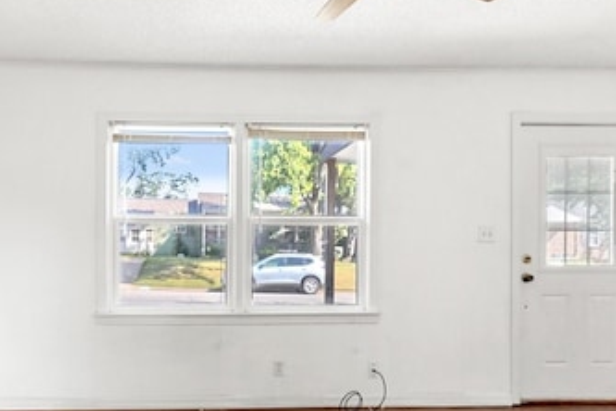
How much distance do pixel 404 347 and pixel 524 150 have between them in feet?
5.66

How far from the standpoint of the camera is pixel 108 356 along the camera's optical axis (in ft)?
13.2

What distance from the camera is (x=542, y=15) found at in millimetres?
3806

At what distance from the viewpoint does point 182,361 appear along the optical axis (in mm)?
4116

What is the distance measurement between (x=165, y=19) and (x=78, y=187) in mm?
1371

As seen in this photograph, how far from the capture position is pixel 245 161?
14.3 ft

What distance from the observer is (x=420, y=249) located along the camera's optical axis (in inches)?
179

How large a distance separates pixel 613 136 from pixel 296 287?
263cm

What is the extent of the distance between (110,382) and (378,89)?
292 centimetres

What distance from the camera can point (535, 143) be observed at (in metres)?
4.79

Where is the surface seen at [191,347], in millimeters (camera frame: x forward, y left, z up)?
(4137, 853, -1033)

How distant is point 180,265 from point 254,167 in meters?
0.91

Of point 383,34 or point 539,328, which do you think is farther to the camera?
point 539,328

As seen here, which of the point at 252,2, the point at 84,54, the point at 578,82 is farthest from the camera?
the point at 578,82

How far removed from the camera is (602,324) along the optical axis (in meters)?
4.73

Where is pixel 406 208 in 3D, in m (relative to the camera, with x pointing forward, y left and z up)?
(4.56, -0.70, -0.04)

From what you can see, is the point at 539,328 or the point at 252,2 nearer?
the point at 252,2

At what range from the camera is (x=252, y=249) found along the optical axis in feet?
14.3

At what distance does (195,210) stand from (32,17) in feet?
5.45

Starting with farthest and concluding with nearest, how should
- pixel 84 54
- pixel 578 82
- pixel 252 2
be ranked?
pixel 578 82
pixel 84 54
pixel 252 2

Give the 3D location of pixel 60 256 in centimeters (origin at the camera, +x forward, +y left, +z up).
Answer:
(401, 178, -36)

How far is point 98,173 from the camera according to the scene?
411 centimetres
